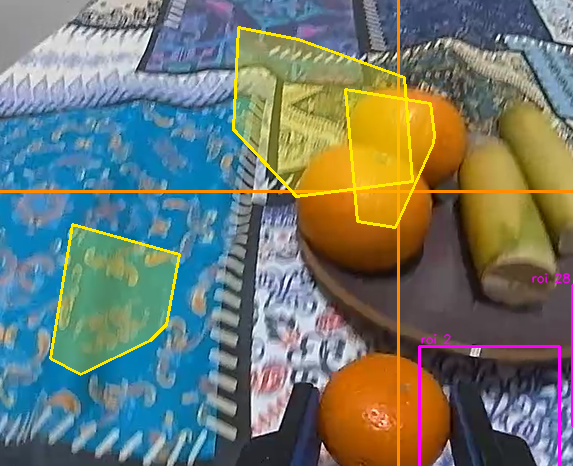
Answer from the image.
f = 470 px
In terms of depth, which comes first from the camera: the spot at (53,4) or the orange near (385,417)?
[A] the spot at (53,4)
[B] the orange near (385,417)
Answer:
[B]
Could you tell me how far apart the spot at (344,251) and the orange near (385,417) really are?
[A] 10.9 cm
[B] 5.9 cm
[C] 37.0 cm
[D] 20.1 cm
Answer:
[A]
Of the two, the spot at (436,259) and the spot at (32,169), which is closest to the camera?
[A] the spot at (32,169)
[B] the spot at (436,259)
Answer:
[B]
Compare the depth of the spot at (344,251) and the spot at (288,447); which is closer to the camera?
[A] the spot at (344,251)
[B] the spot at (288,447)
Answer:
[B]
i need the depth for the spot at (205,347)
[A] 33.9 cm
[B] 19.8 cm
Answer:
[B]
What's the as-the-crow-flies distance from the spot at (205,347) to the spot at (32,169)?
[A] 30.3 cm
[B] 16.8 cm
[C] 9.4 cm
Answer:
[B]
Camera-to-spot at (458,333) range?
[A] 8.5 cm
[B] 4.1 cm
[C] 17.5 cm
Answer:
[C]
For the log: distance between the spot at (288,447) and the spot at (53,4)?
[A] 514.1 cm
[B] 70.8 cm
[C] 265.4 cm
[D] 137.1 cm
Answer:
[D]
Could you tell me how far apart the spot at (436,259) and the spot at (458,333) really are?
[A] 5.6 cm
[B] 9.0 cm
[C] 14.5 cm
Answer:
[A]
